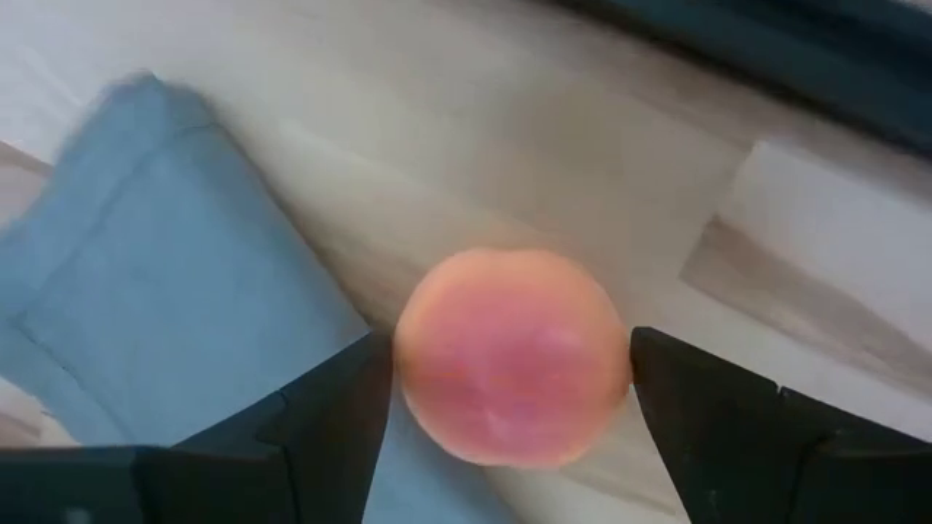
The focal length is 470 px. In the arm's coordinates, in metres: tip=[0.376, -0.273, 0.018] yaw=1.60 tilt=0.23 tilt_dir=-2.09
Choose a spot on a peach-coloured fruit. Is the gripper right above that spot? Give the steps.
Peach-coloured fruit: at (508, 354)
Spot straight below the gripper: (513, 343)
Offset right in the image ~ 0.000 m
Offset up in the image ~ 0.002 m
Image right, in the arm's axes = (cos(yaw), sin(yaw)) = (cos(1.60), sin(1.60)) = (-0.029, 1.000)
Image up, in the arm's axes = (-sin(yaw), cos(yaw)) = (-1.000, -0.029)
Move = offset right * image right + offset up * image up = 0.000 * (-0.029, 1.000) + 0.002 * (-1.000, -0.029) = (-0.002, 0.000) m
Goal = tip + move = (0.376, -0.273) + (-0.002, 0.000) = (0.374, -0.273) m
Distance to move = sqrt((-0.002)**2 + 0.000**2) = 0.002 m
Lined up (within 0.02 m)? 0.002 < 0.02, so yes
